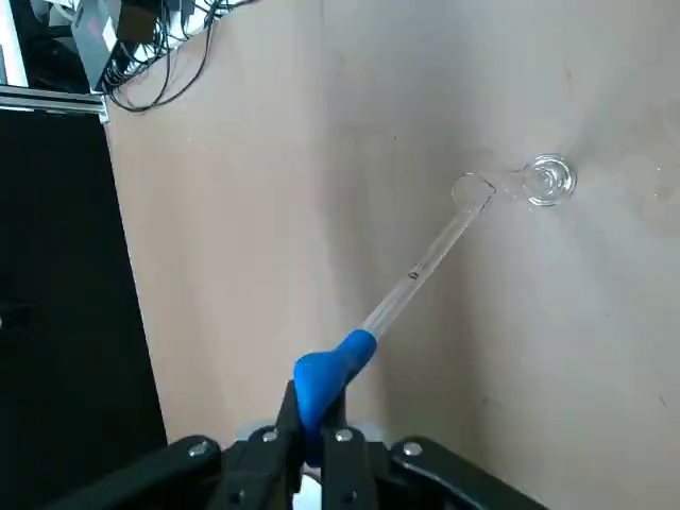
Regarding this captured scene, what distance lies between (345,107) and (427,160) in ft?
0.546

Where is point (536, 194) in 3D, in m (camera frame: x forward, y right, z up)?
(0.492, 0.234, 0.074)

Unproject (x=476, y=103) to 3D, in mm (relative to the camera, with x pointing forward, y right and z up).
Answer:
(516, 170, 193)

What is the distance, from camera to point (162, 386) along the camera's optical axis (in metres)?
1.256

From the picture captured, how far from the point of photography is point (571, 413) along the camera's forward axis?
0.513 meters

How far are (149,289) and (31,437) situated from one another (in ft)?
1.511

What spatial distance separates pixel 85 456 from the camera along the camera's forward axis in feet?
3.757

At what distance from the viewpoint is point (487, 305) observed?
0.557 metres

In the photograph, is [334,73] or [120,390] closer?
[334,73]

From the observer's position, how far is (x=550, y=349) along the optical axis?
0.515m

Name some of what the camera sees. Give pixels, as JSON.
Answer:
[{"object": "thin clear pipette", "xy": [409, 278]}]

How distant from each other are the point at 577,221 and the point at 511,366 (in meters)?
0.208

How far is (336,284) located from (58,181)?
0.872 metres

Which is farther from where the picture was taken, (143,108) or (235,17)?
(143,108)

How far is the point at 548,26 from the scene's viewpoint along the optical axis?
0.452 m

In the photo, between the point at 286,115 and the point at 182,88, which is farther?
the point at 182,88

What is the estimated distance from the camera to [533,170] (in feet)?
1.603

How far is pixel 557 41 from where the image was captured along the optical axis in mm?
450
